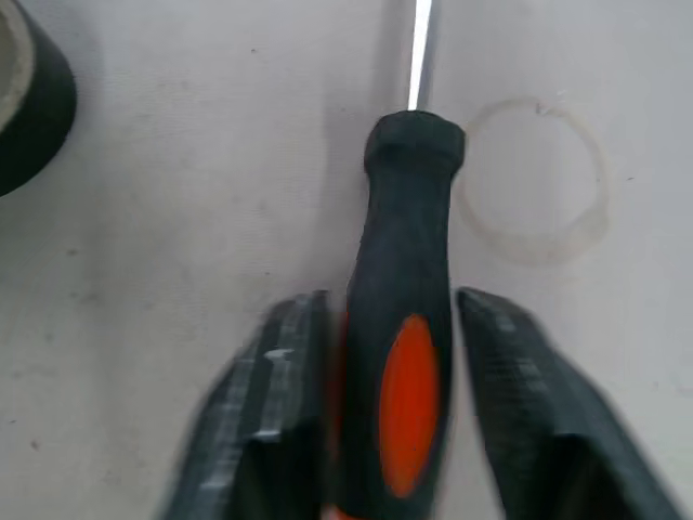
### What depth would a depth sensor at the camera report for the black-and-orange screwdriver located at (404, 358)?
Close to 3.3 inches.

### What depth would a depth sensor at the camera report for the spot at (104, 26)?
Close to 4.2 inches.

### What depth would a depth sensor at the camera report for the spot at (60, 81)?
Close to 3.9 inches.

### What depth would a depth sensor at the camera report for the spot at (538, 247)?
Close to 4.8 inches.

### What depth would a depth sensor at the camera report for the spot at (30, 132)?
Close to 3.7 inches.

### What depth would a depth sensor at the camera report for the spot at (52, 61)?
Close to 3.8 inches.

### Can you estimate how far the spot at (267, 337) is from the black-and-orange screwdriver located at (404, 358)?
Roughly 1.1 inches.

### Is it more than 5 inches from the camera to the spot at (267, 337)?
No.

